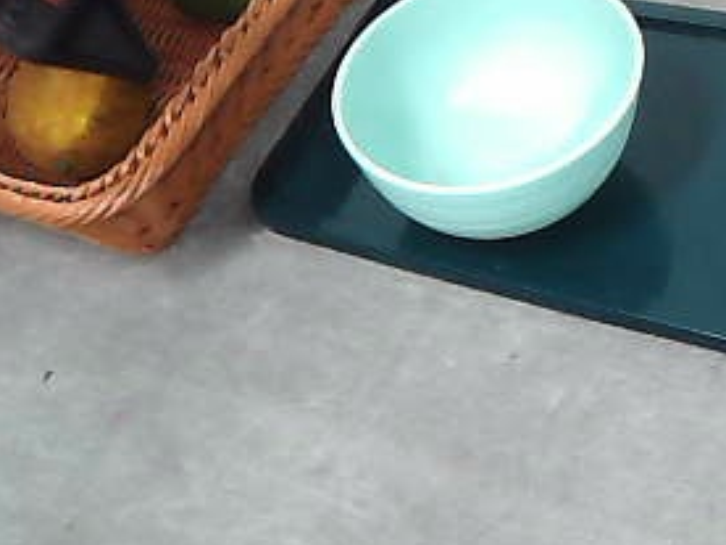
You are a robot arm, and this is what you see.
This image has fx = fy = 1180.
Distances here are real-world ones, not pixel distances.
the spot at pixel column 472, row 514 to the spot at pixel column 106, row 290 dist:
20.6 centimetres
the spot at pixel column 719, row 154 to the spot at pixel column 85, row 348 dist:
27.5 centimetres
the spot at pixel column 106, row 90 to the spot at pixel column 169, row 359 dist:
12.3 centimetres
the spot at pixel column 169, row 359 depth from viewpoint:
49.5 centimetres
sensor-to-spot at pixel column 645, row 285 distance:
44.9 centimetres
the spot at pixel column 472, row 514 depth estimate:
41.1 centimetres
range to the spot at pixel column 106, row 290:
53.0 centimetres
